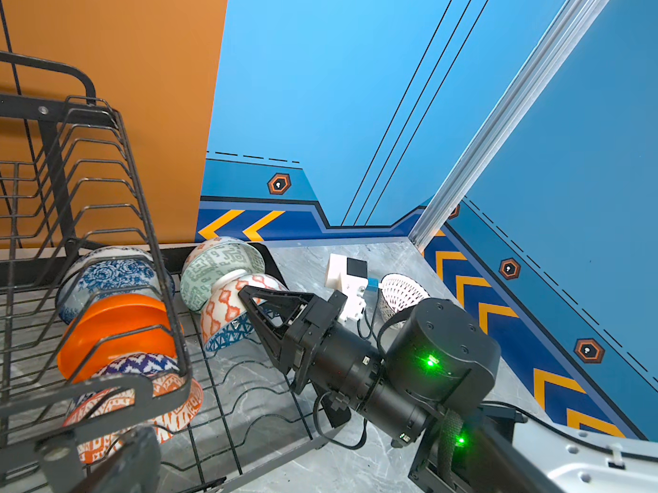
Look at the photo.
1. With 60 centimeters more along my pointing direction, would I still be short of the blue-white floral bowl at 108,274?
no
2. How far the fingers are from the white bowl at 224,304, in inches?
Distance is 10.1 inches.
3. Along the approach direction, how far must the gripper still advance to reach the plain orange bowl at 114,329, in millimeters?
About 195 millimeters along the axis.
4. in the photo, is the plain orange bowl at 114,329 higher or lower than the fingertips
In the photo, the plain orange bowl at 114,329 appears higher than the fingertips.
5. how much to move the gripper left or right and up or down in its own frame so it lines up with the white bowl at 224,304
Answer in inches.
Aligning the claw with the white bowl at 224,304 in the gripper's own frame takes 3.6 inches left and 3.9 inches down.
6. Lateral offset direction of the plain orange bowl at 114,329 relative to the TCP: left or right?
Left.
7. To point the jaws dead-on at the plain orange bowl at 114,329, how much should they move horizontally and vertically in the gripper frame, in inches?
The sideways and vertical offset from the gripper's axis to the plain orange bowl at 114,329 is 7.7 inches left and 4.3 inches down.
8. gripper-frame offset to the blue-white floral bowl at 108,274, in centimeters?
Move 21.8 centimeters left, 7.5 centimeters down and 24.0 centimeters forward.
